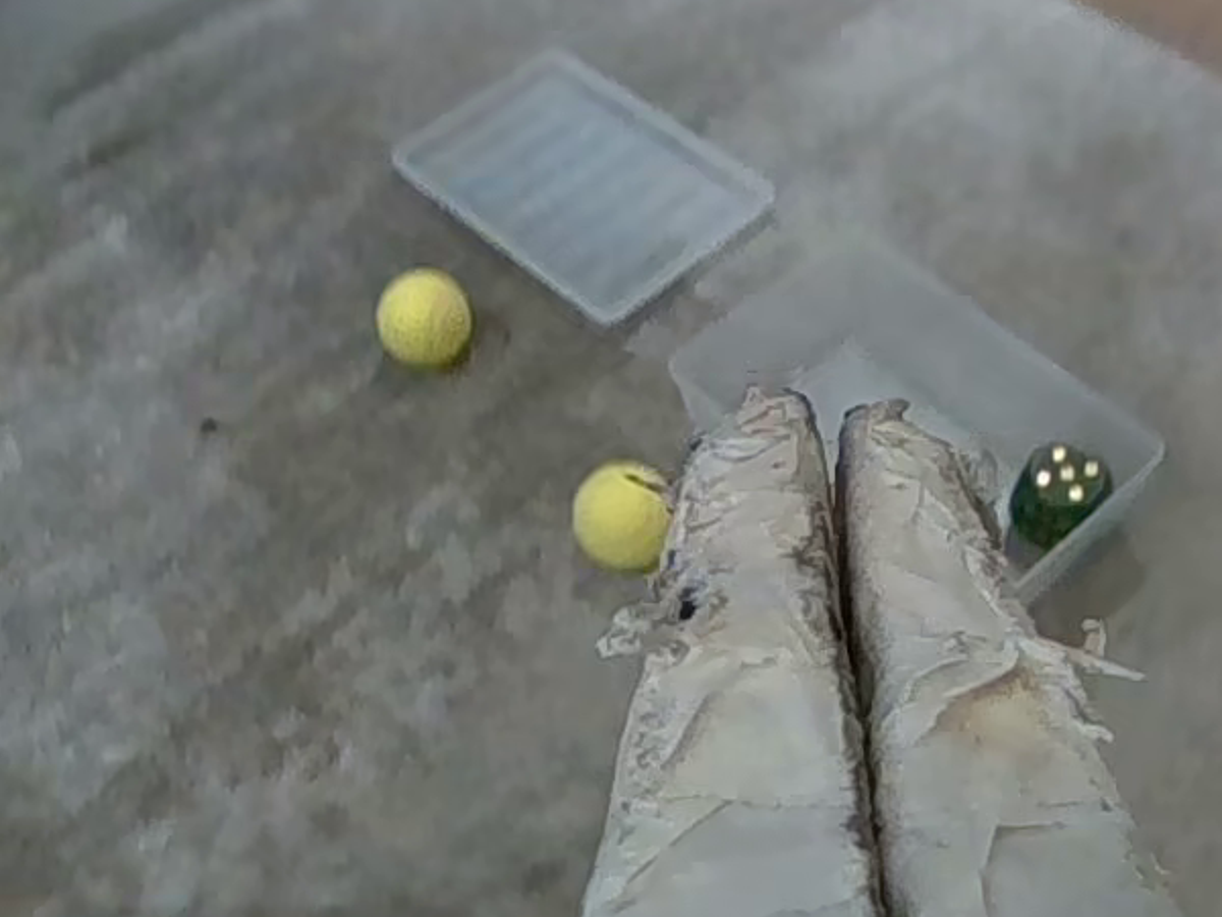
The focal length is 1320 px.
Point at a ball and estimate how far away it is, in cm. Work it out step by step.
Pixel: (622, 512)
Edge pixels: (621, 463), (621, 569)
Size in pixels = 569 - 463 = 106 px
Actual size ≈ 6.6 cm
Distance from the camera = focal length · actual size / size in pixels = 1320 · 6.6 / 106 = 82.2 cm
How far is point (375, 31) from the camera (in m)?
1.17
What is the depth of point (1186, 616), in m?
0.81
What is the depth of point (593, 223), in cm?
101.4
